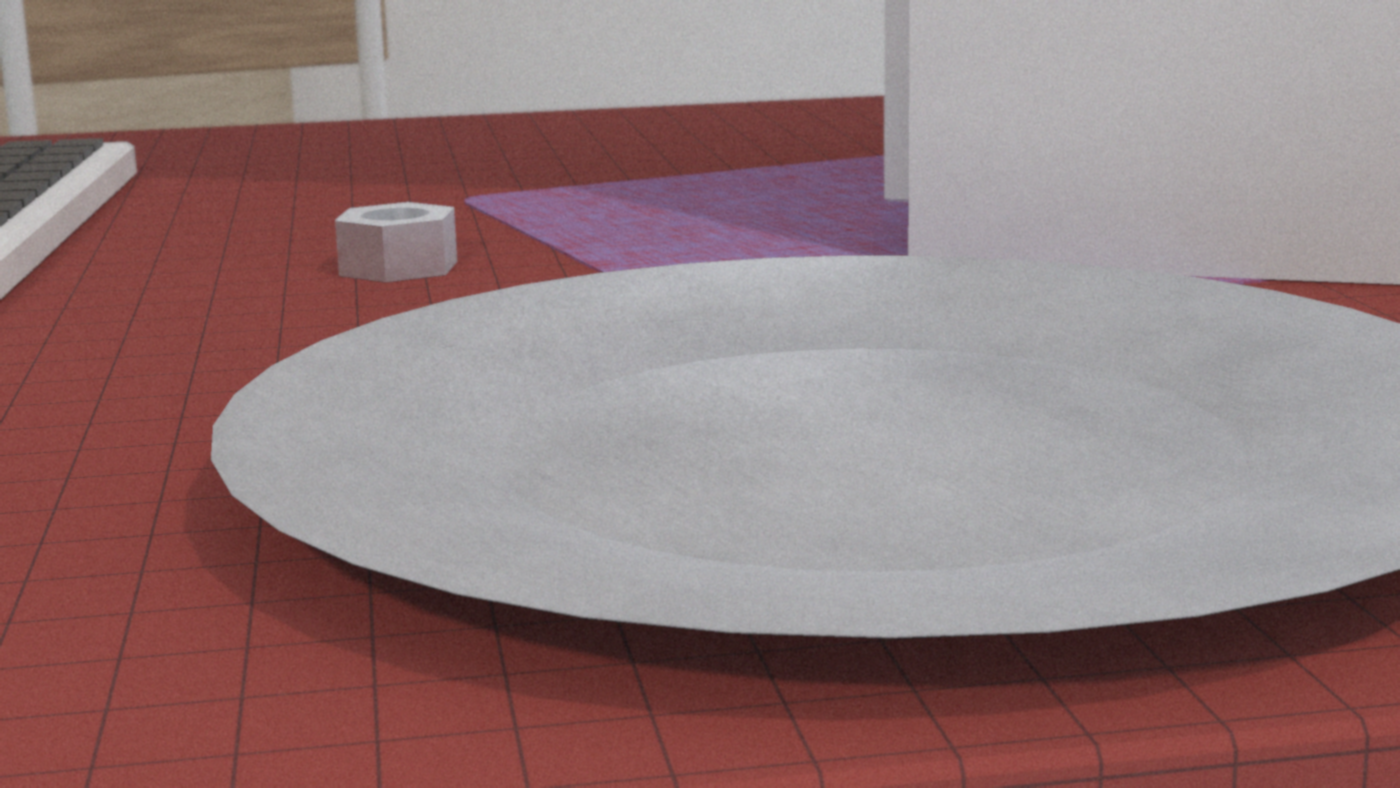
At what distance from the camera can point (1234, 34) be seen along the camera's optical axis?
1.838 feet

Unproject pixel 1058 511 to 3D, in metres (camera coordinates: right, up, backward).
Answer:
(0.066, -0.022, -0.378)

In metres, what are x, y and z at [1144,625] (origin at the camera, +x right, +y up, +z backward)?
(0.073, -0.038, -0.337)

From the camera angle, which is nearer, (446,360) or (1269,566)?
(1269,566)

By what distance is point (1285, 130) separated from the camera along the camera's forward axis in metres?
0.563

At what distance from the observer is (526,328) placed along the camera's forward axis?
0.491 m

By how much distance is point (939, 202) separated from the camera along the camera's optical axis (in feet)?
1.956

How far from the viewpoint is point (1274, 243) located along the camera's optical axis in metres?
0.572

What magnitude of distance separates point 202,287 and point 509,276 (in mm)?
90

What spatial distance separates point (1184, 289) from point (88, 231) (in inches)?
14.75

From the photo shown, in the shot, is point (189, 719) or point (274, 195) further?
point (274, 195)

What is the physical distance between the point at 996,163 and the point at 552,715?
320 mm

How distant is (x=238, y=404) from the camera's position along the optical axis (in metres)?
0.420

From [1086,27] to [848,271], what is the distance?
0.105m

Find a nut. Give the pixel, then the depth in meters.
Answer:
(396, 242), 0.600 meters

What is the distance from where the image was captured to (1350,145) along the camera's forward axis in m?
0.559

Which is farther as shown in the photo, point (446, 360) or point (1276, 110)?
point (1276, 110)

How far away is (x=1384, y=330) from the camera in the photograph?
0.458 metres
